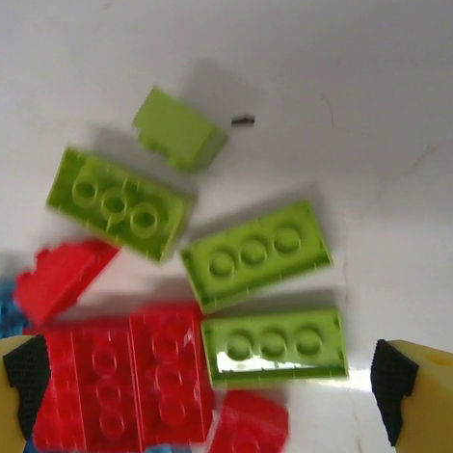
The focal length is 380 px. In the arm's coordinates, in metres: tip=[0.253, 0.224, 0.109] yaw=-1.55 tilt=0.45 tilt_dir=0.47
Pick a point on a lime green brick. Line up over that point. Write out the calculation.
Lime green brick: at (173, 130)
Where the gripper would land: (247, 281)
Error right in the picture ≈ -0.029 m
Error up in the picture ≈ 0.067 m
Picture right, in the arm's axes = (cos(yaw), sin(yaw)) = (cos(-1.55), sin(-1.55)) = (0.021, -1.000)
Picture up, in the arm's axes = (-sin(yaw), cos(yaw)) = (1.000, 0.021)
Move = error right × picture right + error up × picture up = -0.029 × (0.021, -1.000) + 0.067 × (1.000, 0.021) = (0.066, 0.030) m
New position = tip + move = (0.253, 0.224) + (0.066, 0.030) = (0.319, 0.254) m
Distance to move = √(0.066² + 0.030²) = 0.072 m
Lined up to begin with (within 0.02 m)? 0.072 ≥ 0.02, so no
